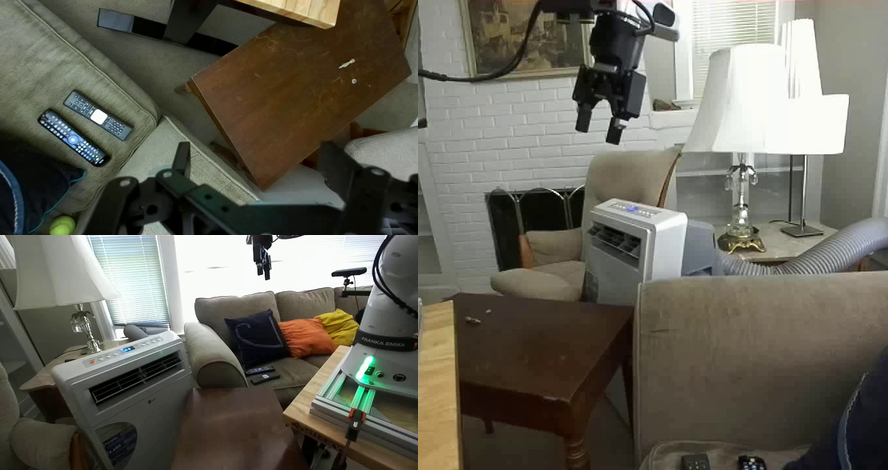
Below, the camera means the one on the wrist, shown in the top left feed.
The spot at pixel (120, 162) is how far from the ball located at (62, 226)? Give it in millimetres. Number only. 230
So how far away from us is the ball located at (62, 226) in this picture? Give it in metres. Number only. 0.683
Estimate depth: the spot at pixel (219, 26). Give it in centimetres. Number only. 116.3
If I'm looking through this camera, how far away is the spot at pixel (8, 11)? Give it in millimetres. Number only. 620
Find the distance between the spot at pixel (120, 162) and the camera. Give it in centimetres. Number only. 73.5
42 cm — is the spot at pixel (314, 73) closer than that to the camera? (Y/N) N
